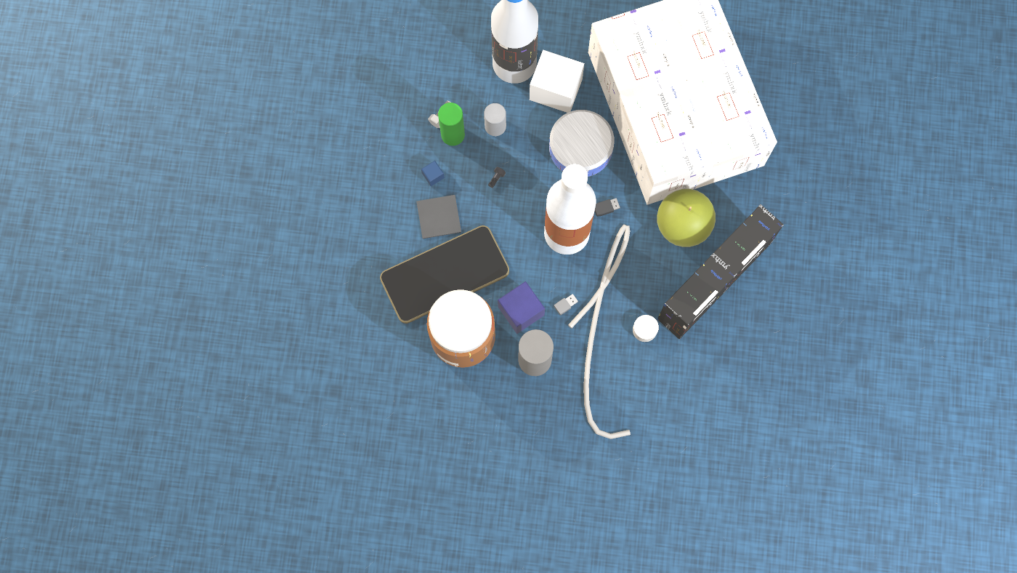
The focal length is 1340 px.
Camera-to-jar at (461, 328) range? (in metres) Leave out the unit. 1.64
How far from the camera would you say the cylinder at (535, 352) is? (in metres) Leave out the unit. 1.64
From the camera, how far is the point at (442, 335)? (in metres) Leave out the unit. 1.64
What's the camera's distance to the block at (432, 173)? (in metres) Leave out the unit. 1.77
